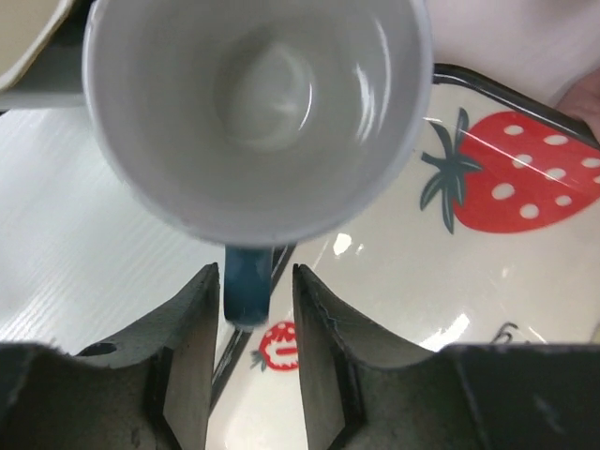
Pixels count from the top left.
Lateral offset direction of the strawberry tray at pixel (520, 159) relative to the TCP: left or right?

Should be right.

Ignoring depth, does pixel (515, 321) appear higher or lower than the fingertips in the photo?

In the photo, pixel (515, 321) appears lower than the fingertips.

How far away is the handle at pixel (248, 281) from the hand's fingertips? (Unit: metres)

The gap is 0.024 m.

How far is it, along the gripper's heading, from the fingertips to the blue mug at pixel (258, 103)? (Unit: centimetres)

Around 8.5 cm to go.

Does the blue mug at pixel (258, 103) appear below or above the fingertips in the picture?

In the picture, the blue mug at pixel (258, 103) is above the fingertips.

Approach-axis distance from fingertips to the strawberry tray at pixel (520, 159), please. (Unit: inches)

Something like 2.4 in.

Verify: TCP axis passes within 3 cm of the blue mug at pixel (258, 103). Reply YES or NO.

YES

